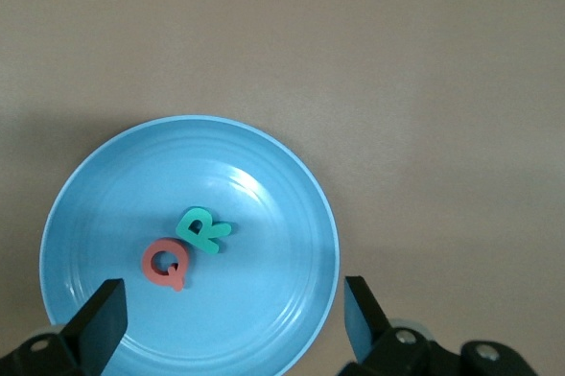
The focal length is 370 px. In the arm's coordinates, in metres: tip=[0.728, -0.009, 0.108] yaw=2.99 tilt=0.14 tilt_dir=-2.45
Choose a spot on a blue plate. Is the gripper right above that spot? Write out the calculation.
Blue plate: pixel (250, 309)
Going straight down, the gripper lands at: (230, 231)
Offset right in the image ~ 0.014 m
Offset up in the image ~ -0.059 m
Image right, in the arm's axes = (cos(yaw), sin(yaw)) = (cos(2.99), sin(2.99)) = (-0.989, 0.151)
Image up, in the arm's axes = (-sin(yaw), cos(yaw)) = (-0.151, -0.989)
Move = offset right * image right + offset up * image up = 0.014 * (-0.989, 0.151) + (-0.059) * (-0.151, -0.989) = (-0.005, 0.060) m
Target = tip + move = (0.728, -0.009) + (-0.005, 0.060) = (0.723, 0.051) m
Length of the move = sqrt((-0.005)**2 + 0.060**2) = 0.060 m
Lined up (within 0.02 m)? 0.060 >= 0.02, so no
